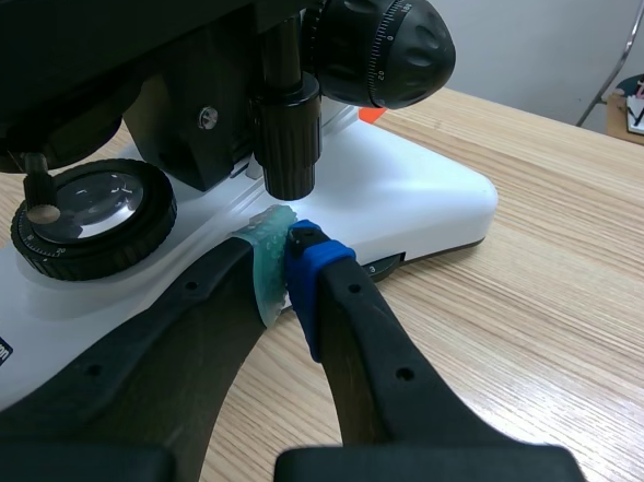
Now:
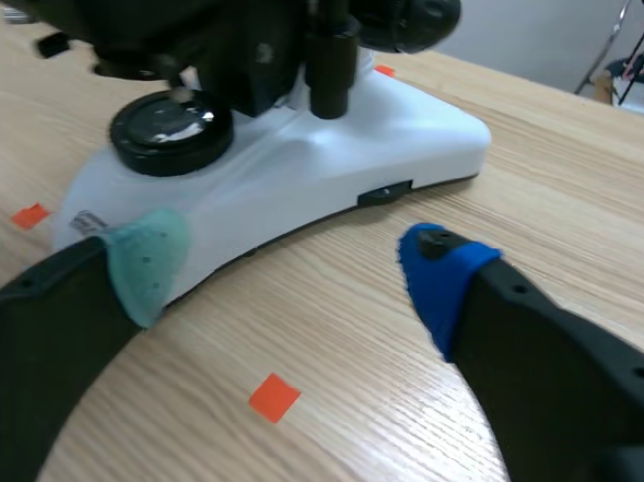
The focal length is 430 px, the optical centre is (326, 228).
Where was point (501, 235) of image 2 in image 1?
[512, 316]
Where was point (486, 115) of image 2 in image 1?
[491, 159]
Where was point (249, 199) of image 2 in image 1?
hidden
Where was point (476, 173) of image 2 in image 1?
[482, 238]
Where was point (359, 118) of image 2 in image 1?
[336, 183]
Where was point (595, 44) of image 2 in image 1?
[606, 61]
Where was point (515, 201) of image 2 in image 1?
[529, 271]
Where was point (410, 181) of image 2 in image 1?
[402, 254]
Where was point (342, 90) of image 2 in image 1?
[302, 166]
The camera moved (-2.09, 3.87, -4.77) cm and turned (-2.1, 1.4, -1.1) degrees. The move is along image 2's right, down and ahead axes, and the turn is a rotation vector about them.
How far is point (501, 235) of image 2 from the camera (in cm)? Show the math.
Match in image 1: (512, 316)
Lens distortion: small
With the camera's turn undone = (512, 316) rotated by (2.1, -1.4, 1.1) degrees = (497, 302)
Shift in y = 302 - 235 = 67 px
Pixels from centre = 302 - 228 = 74 px
Depth = (focal length * move down - pixels from centre * move ahead) / shift = (430 * 3.87 - 74 * (-4.77)) / 67 = (1664.1 - (-352.98)) / 67 = 2017.08 / 67 = 30.1 cm
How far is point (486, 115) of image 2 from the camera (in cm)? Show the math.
Match in image 1: (491, 159)
Lens distortion: small
With the camera's turn undone = (491, 159) rotated by (2.1, -1.4, 1.1) degrees = (482, 147)
Shift in y = 147 - 115 = 32 px
Pixels from centre = 147 - 228 = -81 px
Depth = (focal length * move down - pixels from centre * move ahead) / shift = (430 * 3.87 - (-81) * (-4.77)) / 32 = (1664.1 - 386.37) / 32 = 1277.73 / 32 = 39.9 cm
